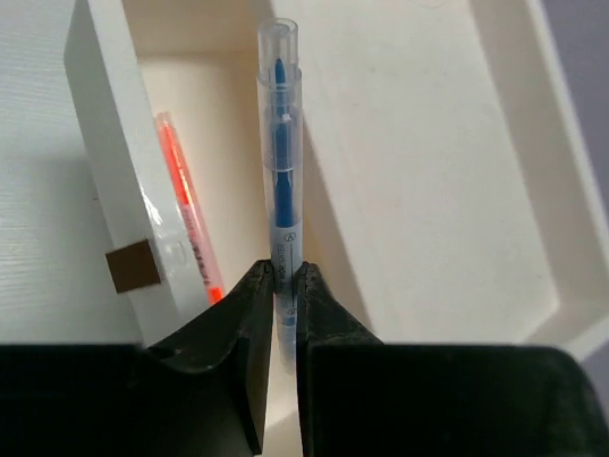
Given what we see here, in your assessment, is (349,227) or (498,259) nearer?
(349,227)

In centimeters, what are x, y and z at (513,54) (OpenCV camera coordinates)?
(14.1, -11.7, 29.7)

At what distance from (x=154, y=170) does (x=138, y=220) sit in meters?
0.023

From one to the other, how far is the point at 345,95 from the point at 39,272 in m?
0.276

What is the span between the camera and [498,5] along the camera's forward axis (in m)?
0.295

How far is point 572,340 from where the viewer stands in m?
0.270

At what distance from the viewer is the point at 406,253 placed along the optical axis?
9.25 inches

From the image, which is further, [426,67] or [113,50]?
[426,67]

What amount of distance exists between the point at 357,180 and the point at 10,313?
283 millimetres

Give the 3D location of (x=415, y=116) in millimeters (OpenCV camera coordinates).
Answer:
(64, -65, 255)

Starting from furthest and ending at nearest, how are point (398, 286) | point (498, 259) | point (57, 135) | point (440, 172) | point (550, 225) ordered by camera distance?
point (57, 135)
point (550, 225)
point (498, 259)
point (440, 172)
point (398, 286)

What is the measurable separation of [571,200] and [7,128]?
42.0 centimetres

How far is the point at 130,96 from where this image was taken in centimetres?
17.8

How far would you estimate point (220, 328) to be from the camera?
3.50 inches

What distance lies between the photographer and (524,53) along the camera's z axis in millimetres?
292

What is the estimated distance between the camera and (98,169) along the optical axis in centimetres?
21.9

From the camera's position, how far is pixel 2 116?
1.133ft

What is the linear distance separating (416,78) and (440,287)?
122 millimetres

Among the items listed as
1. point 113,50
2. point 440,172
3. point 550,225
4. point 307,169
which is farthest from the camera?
point 550,225

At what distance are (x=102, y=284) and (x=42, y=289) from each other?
0.144 feet

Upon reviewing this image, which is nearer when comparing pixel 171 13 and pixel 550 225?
pixel 171 13

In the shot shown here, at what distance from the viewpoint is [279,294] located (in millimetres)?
140

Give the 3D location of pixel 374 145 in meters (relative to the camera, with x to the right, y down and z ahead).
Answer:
(0.037, -0.043, 0.233)
